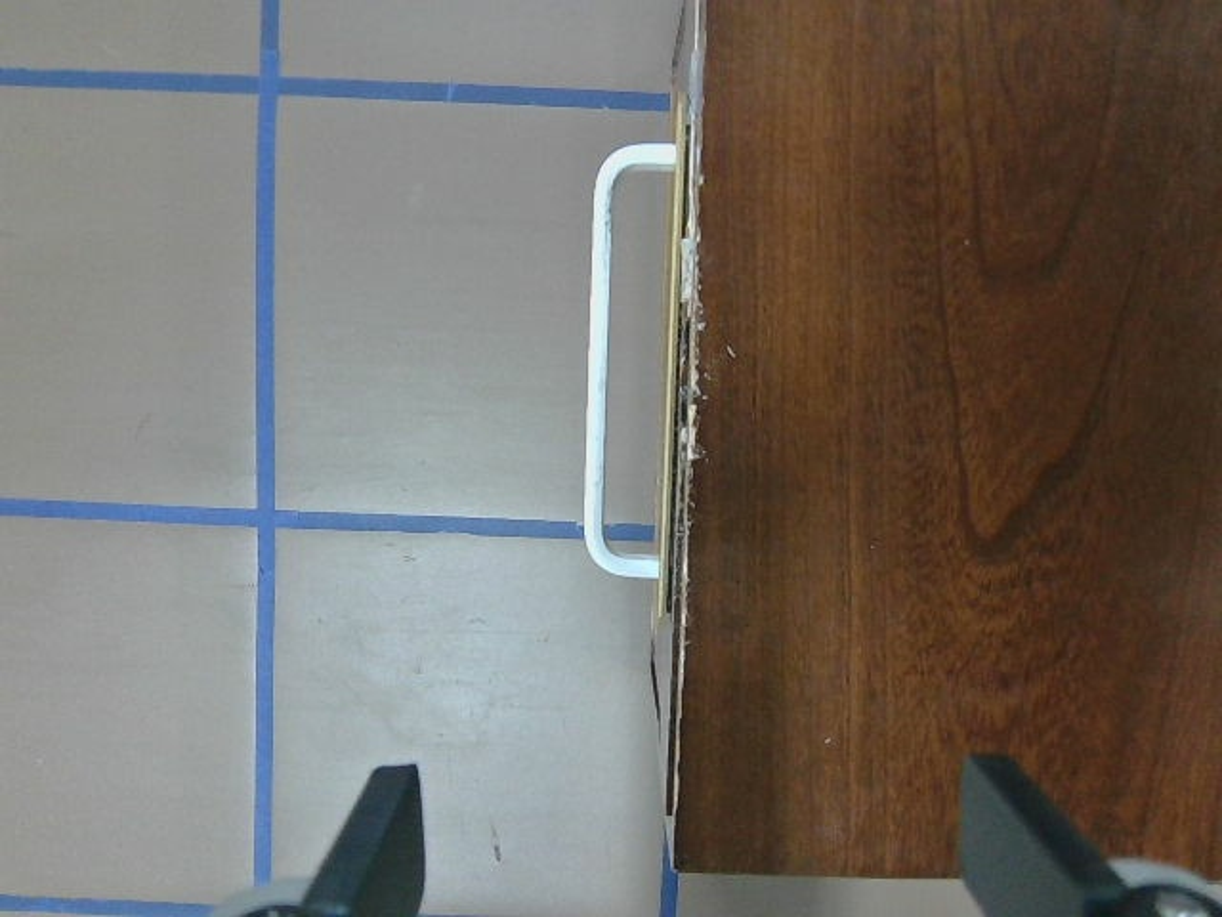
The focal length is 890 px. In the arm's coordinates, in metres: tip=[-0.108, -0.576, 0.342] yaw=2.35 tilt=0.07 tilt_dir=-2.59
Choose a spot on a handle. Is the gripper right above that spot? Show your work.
Handle: at (642, 157)
Spot straight below the gripper: (633, 537)
Gap right in the image ≈ 0.003 m
Gap up in the image ≈ 0.165 m
Image right, in the arm's axes = (cos(yaw), sin(yaw)) = (cos(2.35), sin(2.35)) = (-0.703, 0.711)
Image up, in the arm's axes = (-sin(yaw), cos(yaw)) = (-0.711, -0.703)
Move = gap right · image right + gap up · image up = 0.003 · (-0.703, 0.711) + 0.165 · (-0.711, -0.703) = (-0.119, -0.114) m
Target = tip + move = (-0.108, -0.576) + (-0.119, -0.114) = (-0.227, -0.690) m
Distance to move = √((-0.119)² + (-0.114)²) = 0.165 m
Lined up (within 0.02 m)? 0.165 ≥ 0.02, so no
